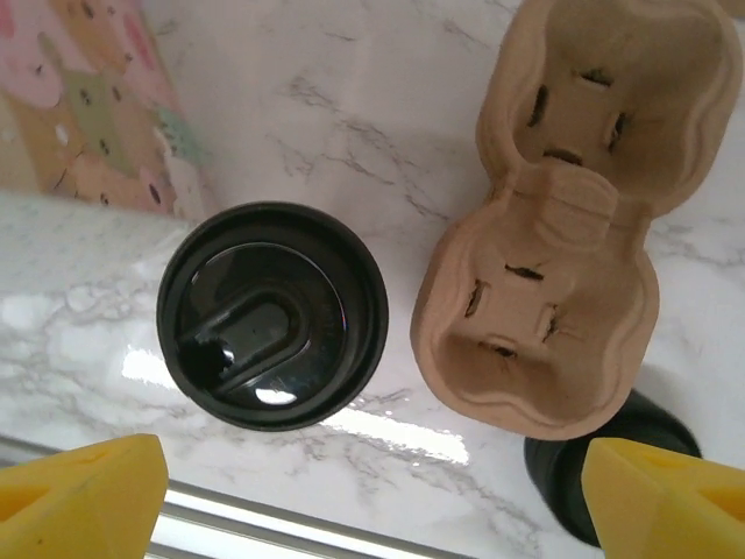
does the gripper need to shift right to line up with the brown pulp cup carrier seen at (x=559, y=233)
Yes or no?
Answer: yes
does the gripper need to shift right to line up with the round black lid seen at (x=271, y=315)
Yes or no?
Answer: no
What's the approach-axis offset to the brown pulp cup carrier seen at (x=559, y=233) from the fingertips?
Answer: 13 cm more.
